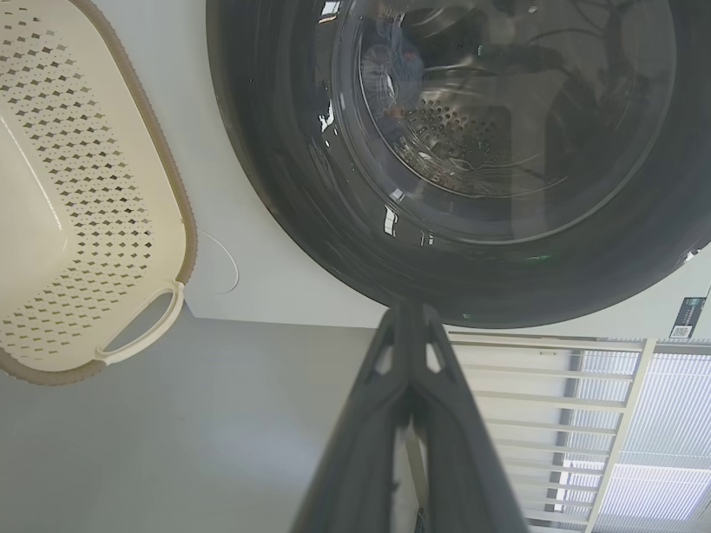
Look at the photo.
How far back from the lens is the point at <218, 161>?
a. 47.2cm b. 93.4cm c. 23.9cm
a
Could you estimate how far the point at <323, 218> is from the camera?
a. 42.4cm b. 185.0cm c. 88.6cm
a
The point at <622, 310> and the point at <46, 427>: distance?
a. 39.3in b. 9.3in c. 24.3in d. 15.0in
c
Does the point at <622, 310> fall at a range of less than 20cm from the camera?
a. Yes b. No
b
